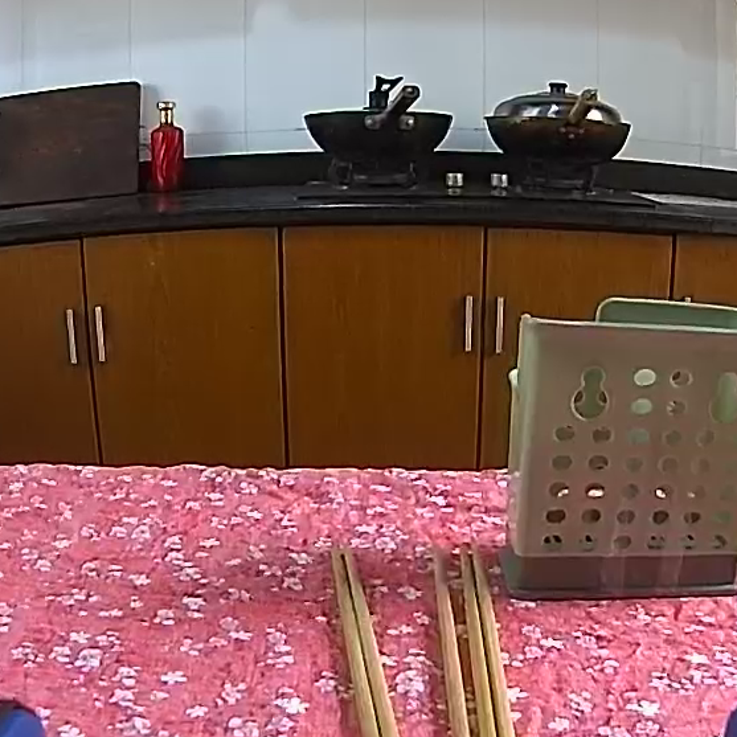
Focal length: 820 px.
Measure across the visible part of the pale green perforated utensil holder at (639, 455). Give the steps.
Actual size ≈ 15.7 cm
Edges: (634, 595), (657, 300)
Apparent size = √((657 - 634)² + (595 - 300)²) = 296 px
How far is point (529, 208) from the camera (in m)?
1.461
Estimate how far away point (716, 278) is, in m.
1.514
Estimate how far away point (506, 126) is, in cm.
163.0
